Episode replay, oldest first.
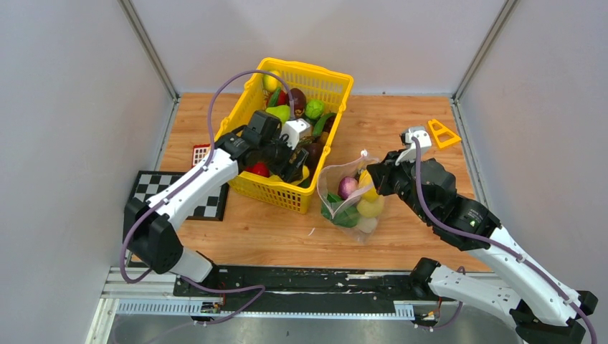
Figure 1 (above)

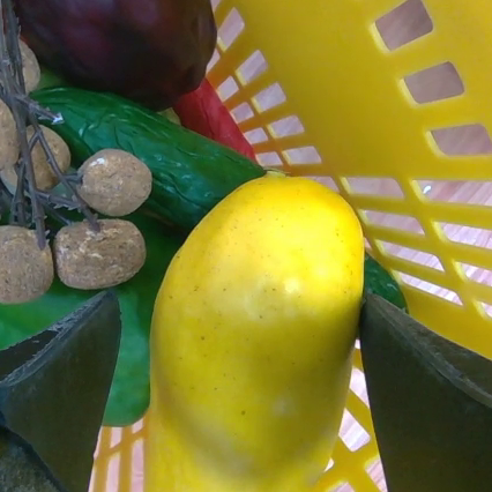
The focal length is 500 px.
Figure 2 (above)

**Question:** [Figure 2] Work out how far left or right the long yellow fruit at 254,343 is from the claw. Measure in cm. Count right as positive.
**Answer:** 0.4

